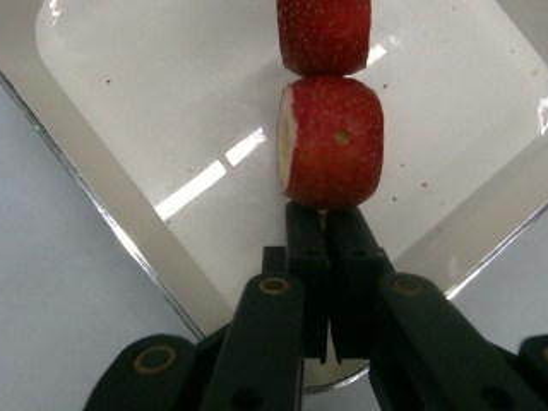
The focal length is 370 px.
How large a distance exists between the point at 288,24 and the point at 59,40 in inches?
3.04

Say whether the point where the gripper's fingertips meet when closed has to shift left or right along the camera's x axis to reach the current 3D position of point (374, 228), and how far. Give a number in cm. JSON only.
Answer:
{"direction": "right", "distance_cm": 1.9}

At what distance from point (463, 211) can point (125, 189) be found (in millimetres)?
103

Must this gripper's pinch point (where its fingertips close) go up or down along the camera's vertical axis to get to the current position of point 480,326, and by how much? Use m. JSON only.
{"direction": "down", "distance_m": 0.031}

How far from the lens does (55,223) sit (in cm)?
10.9

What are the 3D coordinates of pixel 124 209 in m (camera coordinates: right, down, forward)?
(-0.040, 0.001, 0.099)

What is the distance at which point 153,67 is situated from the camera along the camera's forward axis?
11.3 cm

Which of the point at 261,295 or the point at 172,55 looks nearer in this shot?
the point at 261,295

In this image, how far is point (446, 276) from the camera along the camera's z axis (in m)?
0.11

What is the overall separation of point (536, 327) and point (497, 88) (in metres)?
0.08

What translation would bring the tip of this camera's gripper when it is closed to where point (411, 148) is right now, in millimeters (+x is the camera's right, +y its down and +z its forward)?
(32, -26, 5)

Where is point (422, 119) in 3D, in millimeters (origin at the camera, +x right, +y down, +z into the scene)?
(48, -28, 119)

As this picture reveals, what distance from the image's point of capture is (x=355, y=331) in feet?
0.25

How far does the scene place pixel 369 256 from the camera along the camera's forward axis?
0.07 meters

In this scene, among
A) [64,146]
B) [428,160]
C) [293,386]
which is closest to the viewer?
[293,386]

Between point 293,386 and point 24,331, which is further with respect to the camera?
point 24,331

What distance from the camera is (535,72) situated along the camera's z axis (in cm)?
12.5

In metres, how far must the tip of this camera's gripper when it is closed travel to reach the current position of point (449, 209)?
0.04

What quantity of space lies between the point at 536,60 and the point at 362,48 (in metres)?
0.09

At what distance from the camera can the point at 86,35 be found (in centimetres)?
11.3

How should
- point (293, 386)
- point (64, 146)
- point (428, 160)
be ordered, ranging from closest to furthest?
point (293, 386) < point (64, 146) < point (428, 160)

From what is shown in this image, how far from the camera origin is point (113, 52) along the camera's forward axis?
11.3 centimetres

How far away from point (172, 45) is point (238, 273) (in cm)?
7.2

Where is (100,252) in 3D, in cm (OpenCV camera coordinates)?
(-5.1, 1.4, 10.9)

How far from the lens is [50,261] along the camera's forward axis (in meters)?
0.11

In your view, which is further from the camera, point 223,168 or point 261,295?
point 223,168

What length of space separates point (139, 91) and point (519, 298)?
137mm
